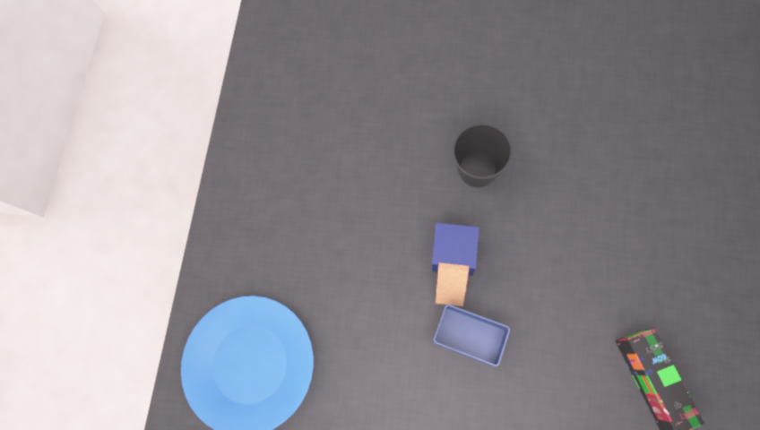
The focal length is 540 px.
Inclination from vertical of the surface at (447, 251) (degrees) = 90
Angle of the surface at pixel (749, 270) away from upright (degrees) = 90
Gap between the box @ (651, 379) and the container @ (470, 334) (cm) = 15.3
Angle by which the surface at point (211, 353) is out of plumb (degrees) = 70
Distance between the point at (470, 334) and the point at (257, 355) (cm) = 31.8
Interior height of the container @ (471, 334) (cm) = 4.5
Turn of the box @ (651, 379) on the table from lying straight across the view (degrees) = 69
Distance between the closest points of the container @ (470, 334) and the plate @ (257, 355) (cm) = 17.7
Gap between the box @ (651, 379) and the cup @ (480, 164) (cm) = 27.9
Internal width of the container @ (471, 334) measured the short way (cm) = 5.3
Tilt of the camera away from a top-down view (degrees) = 16
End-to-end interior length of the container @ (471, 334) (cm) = 9.0
